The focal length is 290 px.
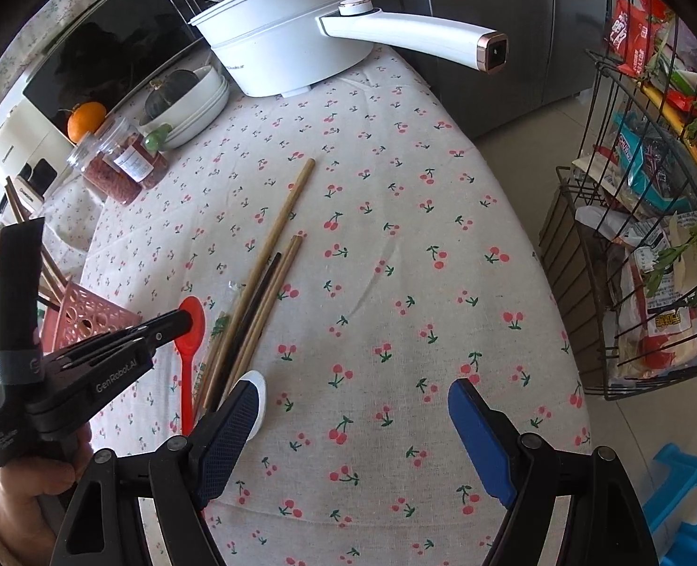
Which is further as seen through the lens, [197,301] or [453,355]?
[197,301]

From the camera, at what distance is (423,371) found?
6.32 inches

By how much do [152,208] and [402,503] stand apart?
0.43 meters

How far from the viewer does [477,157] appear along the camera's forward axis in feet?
0.72

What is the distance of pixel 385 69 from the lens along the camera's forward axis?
31.3cm

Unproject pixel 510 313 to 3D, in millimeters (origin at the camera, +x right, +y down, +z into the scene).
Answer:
(99, 17, 158)

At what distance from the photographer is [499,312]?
6.31 inches

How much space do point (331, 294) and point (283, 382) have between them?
2.71 inches

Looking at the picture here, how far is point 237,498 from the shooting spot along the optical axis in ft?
0.50

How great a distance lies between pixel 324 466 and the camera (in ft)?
0.49

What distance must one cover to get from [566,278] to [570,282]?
0.02 meters

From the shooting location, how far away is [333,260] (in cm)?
21.2

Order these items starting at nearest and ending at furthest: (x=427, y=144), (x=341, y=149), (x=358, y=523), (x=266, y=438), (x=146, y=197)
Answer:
(x=358, y=523), (x=266, y=438), (x=427, y=144), (x=341, y=149), (x=146, y=197)

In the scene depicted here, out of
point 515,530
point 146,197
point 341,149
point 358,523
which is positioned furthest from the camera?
point 146,197

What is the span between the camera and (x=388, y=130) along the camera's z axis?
0.26m

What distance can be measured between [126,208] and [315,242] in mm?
377

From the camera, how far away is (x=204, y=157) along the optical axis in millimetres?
334

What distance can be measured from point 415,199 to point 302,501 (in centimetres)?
22.8

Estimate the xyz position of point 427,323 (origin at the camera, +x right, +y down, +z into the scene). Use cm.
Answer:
(4.9, 2.4, 17.2)

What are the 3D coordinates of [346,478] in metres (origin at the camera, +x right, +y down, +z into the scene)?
(-0.002, 0.115, 0.143)

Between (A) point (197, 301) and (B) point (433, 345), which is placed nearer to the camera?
(B) point (433, 345)

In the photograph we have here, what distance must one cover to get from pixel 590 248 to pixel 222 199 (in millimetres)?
418

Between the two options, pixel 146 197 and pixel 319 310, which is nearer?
pixel 319 310
